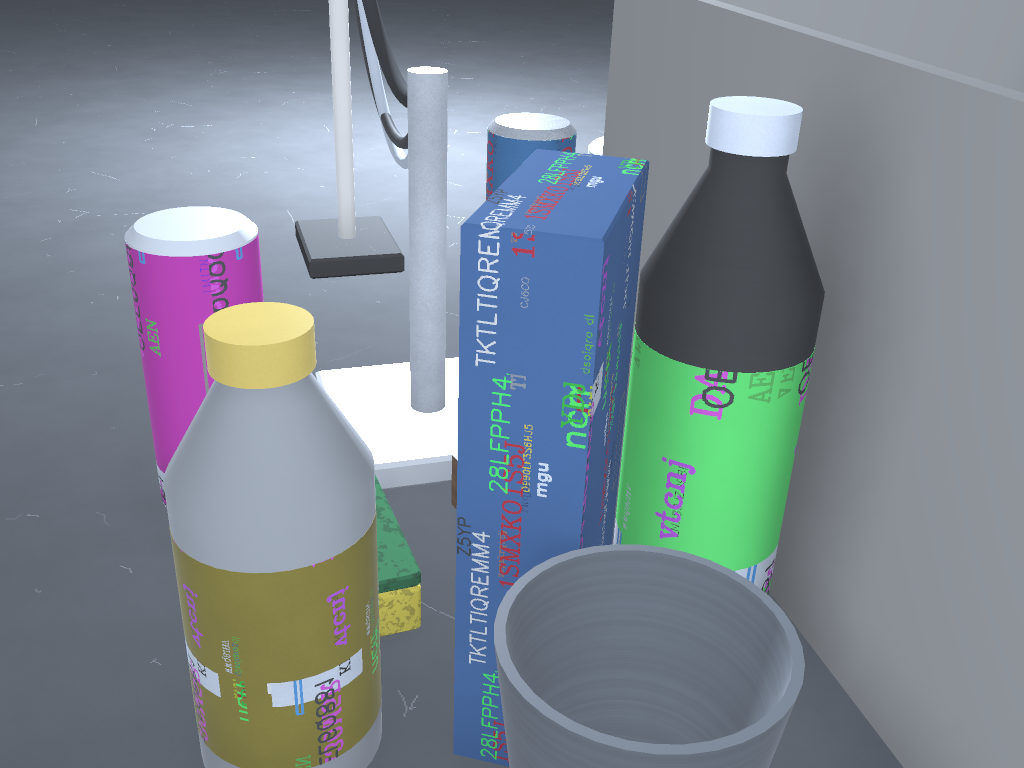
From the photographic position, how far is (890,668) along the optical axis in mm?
355

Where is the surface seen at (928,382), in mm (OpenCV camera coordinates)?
(130, 0, 322)

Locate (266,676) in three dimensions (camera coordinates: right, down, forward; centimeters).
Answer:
(-7.3, 8.7, 30.4)

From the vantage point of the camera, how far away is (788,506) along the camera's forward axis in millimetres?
414

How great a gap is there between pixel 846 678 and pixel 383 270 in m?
0.464

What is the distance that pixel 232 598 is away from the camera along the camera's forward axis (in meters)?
0.292

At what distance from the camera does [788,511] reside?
0.414 metres

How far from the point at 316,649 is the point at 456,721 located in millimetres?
64

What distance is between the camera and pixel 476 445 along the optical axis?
29.3 cm

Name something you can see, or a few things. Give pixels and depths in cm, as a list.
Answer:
- box (538, 394): 28.0 cm

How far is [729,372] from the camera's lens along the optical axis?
0.346m

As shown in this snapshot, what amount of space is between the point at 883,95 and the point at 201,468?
241 mm

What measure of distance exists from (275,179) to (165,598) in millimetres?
606

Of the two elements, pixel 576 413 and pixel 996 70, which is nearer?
pixel 576 413

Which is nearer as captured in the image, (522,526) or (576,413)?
(576,413)

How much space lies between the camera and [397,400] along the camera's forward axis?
54.4 centimetres

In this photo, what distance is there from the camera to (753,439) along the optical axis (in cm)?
35.9

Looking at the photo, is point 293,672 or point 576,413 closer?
point 576,413
